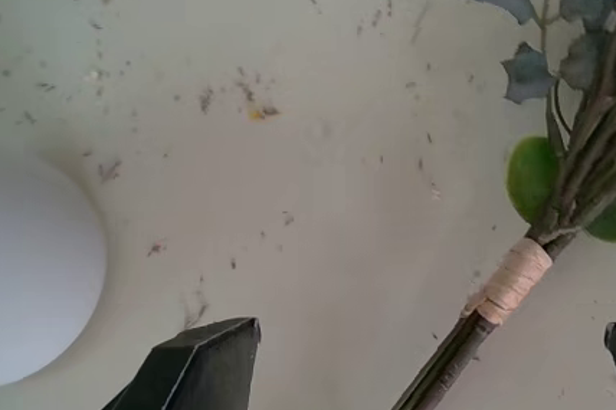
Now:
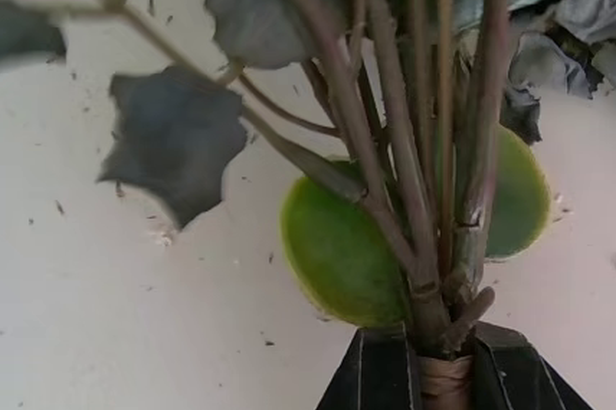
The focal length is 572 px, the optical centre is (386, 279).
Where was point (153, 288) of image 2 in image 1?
[419, 229]
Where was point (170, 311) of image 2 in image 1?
[424, 245]
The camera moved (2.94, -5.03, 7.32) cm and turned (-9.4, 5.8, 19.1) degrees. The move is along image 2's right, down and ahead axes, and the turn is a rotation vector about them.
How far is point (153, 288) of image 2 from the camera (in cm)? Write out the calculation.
Match in image 1: (419, 229)
Lens distortion: small
With the camera's turn undone = (419, 229) rotated by (9.4, -5.8, -19.1) degrees = (328, 135)
Shift in x = 328 − 153 = 175 px
Pixels from centre = 328 − 386 = -58 px
Depth = (focal length × move right − pixels from centre × move ahead) / shift = (572 × 2.94 − (-58) × 7.32) / 175 = (1681.68 − (-424.56)) / 175 = 2106.24 / 175 = 12.0 cm
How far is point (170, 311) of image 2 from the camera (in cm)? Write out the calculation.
Match in image 1: (424, 245)
Lens distortion: small
With the camera's turn undone = (424, 245) rotated by (9.4, -5.8, -19.1) degrees = (338, 150)
Shift in x = 338 − 170 = 168 px
Pixels from centre = 338 − 386 = -48 px
Depth = (focal length × move right − pixels from centre × move ahead) / shift = (572 × 2.94 − (-48) × 7.32) / 168 = (1681.68 − (-351.36)) / 168 = 2033.04 / 168 = 12.1 cm
